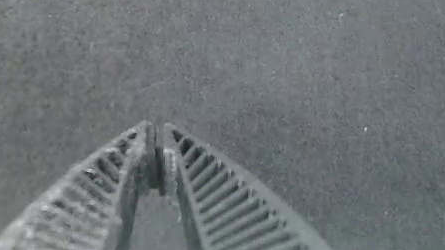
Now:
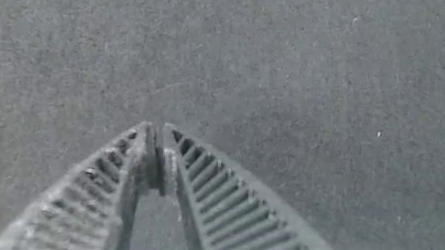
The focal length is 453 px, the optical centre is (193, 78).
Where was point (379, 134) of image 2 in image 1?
[366, 129]
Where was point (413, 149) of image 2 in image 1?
[400, 143]
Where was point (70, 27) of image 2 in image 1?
[55, 27]
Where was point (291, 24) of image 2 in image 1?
[277, 20]
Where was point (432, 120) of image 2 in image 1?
[418, 114]
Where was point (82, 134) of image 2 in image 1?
[68, 134]
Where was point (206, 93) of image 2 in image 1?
[192, 91]
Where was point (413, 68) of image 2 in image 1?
[399, 62]
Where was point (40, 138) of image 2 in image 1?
[26, 139]
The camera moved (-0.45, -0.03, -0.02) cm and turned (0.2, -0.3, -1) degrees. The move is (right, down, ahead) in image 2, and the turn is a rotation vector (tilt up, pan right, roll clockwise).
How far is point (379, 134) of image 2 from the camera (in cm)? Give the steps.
In image 1: (366, 129)
Lens distortion: small
Corrected for the turn = (366, 129) rotated by (-0.2, 0.3, 1) degrees = (368, 134)
Parallax in x = 368 − 379 = -11 px
Pixels from centre = 368 − 193 = 175 px
Depth = (focal length × move right − pixels from centre × move ahead) / parallax = (453 × (-0.45) − 175 × (-0.02)) / (-11) = (-203.85 − (-3.5)) / (-11) = -200.35 / (-11) = 18.2 cm
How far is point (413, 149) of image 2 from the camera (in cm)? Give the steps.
In image 1: (400, 143)
Lens distortion: small
Corrected for the turn = (400, 143) rotated by (-0.2, 0.3, 1) degrees = (402, 148)
Parallax in x = 402 − 413 = -11 px
Pixels from centre = 402 − 193 = 209 px
Depth = (focal length × move right − pixels from centre × move ahead) / parallax = (453 × (-0.45) − 209 × (-0.02)) / (-11) = (-203.85 − (-4.18)) / (-11) = -199.67 / (-11) = 18.2 cm
